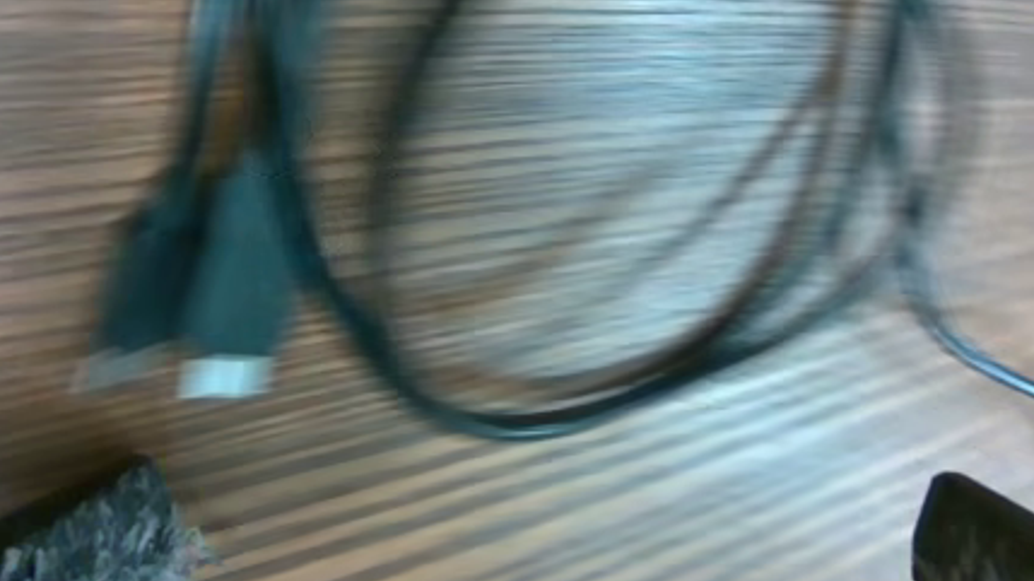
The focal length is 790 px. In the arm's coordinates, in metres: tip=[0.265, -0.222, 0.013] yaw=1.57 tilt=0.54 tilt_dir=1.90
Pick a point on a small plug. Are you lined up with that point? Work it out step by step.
Small plug: pixel (239, 307)
Where the gripper would land: (452, 400)
Error right in the image ≈ -0.029 m
Error up in the image ≈ 0.022 m
Image right, in the arm's axes = (cos(yaw), sin(yaw)) = (cos(1.57), sin(1.57)) = (0.001, 1.000)
Image up, in the arm's axes = (-sin(yaw), cos(yaw)) = (-1.000, 0.001)
Move = error right × image right + error up × image up = -0.029 × (0.001, 1.000) + 0.022 × (-1.000, 0.001) = (-0.022, -0.029) m
New position = tip + move = (0.265, -0.222) + (-0.022, -0.029) = (0.243, -0.251) m
Distance to move = √((-0.022)² + (-0.029)²) = 0.036 m
Lined up (within 0.02 m)? 0.036 ≥ 0.02, so no
